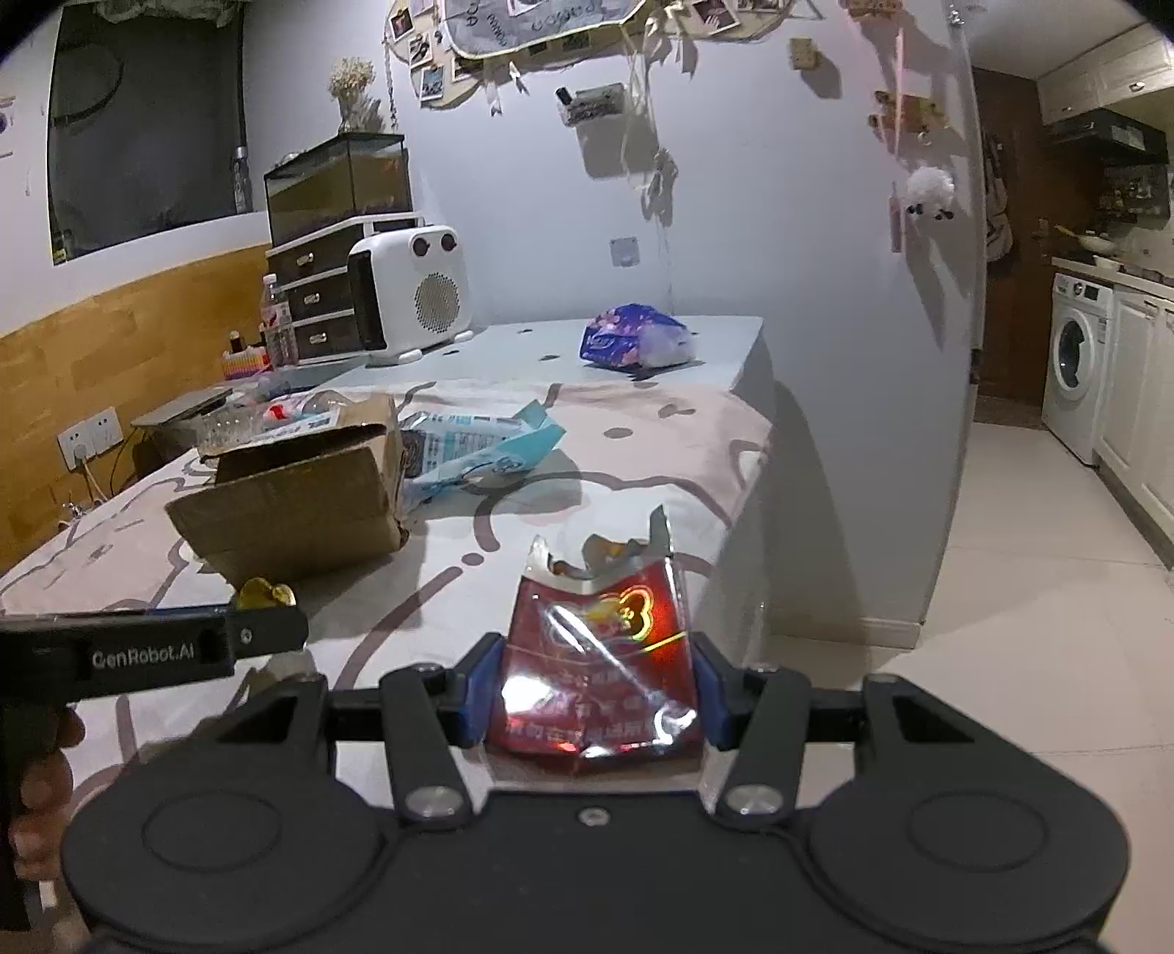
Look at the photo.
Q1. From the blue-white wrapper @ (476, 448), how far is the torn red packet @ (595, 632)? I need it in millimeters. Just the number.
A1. 255

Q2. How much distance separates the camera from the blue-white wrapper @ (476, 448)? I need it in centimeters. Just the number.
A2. 36.0

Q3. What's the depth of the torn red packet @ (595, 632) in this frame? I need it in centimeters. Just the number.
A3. 13.0

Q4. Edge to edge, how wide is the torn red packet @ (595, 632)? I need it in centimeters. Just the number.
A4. 4.4

